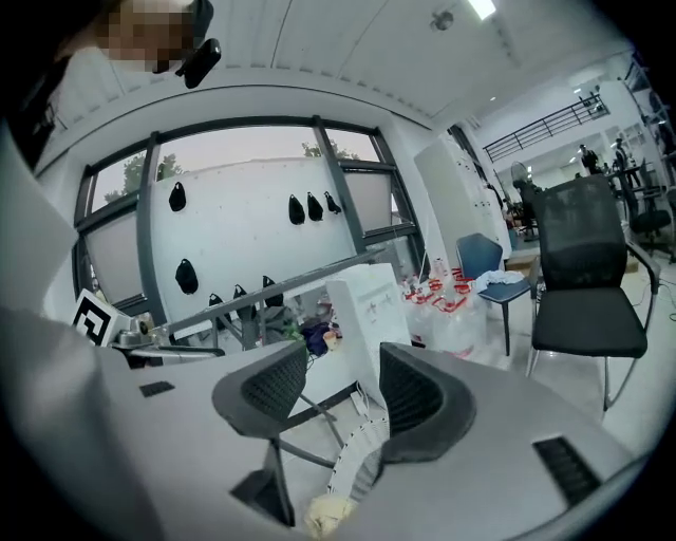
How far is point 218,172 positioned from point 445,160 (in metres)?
2.08

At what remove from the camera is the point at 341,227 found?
145.3 centimetres

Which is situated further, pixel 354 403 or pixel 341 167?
pixel 341 167

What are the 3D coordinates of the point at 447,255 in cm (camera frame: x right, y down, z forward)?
(118.5, -9.5, 156.9)

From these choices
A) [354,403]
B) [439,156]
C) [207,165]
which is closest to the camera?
[354,403]

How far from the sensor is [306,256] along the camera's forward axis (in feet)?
4.21

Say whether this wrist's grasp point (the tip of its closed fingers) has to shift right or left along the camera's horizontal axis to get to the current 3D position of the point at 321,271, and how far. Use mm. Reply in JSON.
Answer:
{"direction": "left", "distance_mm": 35}

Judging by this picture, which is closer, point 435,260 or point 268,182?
point 268,182

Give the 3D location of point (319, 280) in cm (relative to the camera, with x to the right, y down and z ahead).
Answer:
(-16.5, 13.7, 130.7)

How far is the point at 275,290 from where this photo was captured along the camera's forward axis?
1.081 feet

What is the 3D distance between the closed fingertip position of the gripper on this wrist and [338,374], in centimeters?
104.8

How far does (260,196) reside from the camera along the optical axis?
1.17 m

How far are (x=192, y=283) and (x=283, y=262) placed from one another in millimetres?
672

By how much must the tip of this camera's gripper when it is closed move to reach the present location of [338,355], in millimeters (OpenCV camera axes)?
(0, 530, 831)

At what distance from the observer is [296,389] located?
0.08 meters

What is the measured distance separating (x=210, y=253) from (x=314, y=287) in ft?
2.72

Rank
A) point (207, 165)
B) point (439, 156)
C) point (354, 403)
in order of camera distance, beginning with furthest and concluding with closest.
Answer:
point (439, 156), point (207, 165), point (354, 403)

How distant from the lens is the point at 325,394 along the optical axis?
858mm

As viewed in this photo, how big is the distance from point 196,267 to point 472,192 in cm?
248.9

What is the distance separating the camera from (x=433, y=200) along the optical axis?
1.54 metres

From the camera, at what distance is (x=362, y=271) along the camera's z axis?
761mm

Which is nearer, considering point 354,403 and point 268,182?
point 354,403

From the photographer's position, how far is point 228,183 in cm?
106.0

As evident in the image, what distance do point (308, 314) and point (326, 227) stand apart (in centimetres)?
79.3

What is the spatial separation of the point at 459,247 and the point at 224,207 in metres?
1.85

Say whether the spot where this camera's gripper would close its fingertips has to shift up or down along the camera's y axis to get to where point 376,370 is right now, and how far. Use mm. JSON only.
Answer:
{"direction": "down", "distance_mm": 489}

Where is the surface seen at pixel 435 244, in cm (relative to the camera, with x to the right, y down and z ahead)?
(108.0, -21.6, 163.9)
